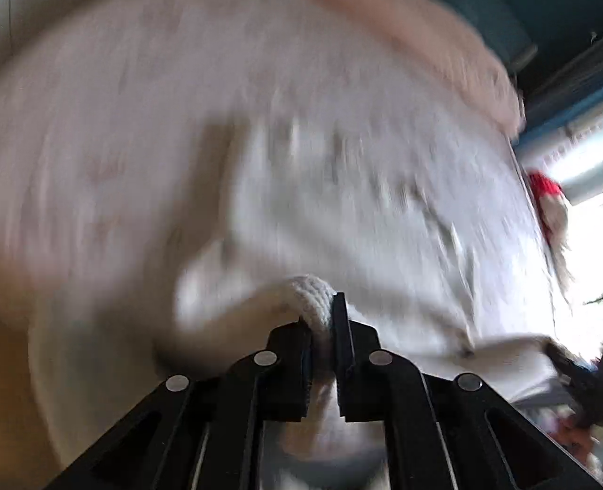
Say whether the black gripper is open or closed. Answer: nearly closed
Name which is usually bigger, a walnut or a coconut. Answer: a coconut
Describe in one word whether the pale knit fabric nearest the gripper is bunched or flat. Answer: bunched
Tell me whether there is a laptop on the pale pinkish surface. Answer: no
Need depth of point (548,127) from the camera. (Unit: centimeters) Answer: Around 145.8 cm
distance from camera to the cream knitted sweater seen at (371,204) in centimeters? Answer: Around 43.2 cm
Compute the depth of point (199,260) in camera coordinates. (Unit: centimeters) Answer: Around 27.0 cm
